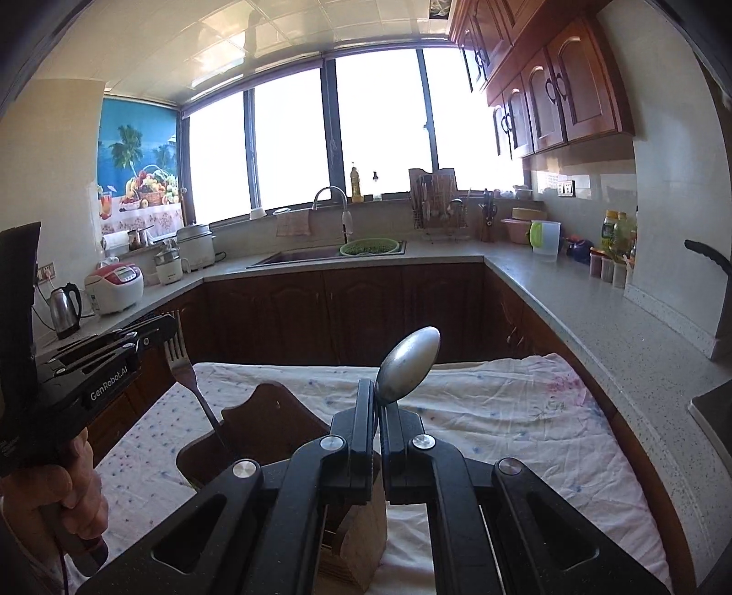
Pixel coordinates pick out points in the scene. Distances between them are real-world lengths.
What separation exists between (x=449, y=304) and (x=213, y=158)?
2099 mm

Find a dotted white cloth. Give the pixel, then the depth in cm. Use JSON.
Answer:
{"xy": [503, 412], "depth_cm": 35.4}

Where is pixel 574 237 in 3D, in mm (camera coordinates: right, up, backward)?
(970, 365, -1053)

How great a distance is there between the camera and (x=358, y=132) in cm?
162.0

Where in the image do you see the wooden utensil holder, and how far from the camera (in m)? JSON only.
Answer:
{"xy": [270, 426], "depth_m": 0.180}

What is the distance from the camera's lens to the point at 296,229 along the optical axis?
171.0cm

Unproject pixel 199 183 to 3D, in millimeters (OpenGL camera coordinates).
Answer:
(-1441, 1091, -1851)

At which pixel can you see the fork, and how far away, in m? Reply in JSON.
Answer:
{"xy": [181, 366], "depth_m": 0.180}

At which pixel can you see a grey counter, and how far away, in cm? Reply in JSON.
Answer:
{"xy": [595, 321], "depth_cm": 45.4}

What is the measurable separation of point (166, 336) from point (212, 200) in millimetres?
2280

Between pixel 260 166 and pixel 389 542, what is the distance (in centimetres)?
223.1

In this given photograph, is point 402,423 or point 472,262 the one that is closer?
point 402,423

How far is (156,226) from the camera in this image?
5.180 ft

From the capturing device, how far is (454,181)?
4.637 feet

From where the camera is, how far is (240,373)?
0.51 m

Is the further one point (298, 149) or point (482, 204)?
point (298, 149)

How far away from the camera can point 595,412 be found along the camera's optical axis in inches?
11.92

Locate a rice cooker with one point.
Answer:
(117, 282)

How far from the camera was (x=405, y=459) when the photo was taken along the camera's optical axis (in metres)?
0.08

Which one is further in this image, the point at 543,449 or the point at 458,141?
the point at 458,141

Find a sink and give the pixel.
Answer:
[298, 256]

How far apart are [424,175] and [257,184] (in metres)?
1.26

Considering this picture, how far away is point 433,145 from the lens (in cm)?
158.6
